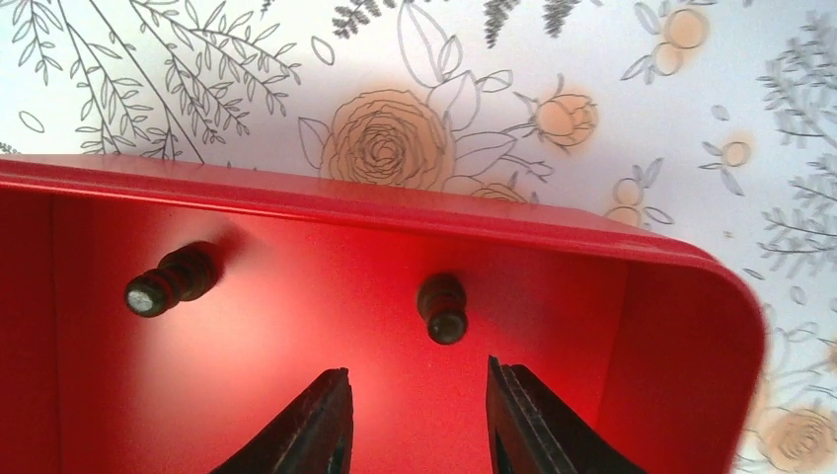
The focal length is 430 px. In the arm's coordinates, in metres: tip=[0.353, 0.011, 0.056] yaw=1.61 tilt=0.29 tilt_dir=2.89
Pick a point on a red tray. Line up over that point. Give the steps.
Red tray: at (608, 306)
Where the gripper would land: (418, 320)
Offset right in the picture ≈ 0.063 m
Offset up in the picture ≈ 0.004 m
Picture right, in the arm's axes = (cos(yaw), sin(yaw)) = (cos(1.61), sin(1.61)) = (-0.039, 0.999)
Picture up, in the arm's axes = (-sin(yaw), cos(yaw)) = (-0.999, -0.039)
Move = offset right × picture right + offset up × picture up = 0.063 × (-0.039, 0.999) + 0.004 × (-0.999, -0.039) = (-0.006, 0.063) m
New position = tip + move = (0.353, 0.011) + (-0.006, 0.063) = (0.347, 0.074) m
Distance to move = √((-0.006)² + 0.063²) = 0.063 m
Lined up before the move (within 0.02 m)? 0.063 ≥ 0.02, so no
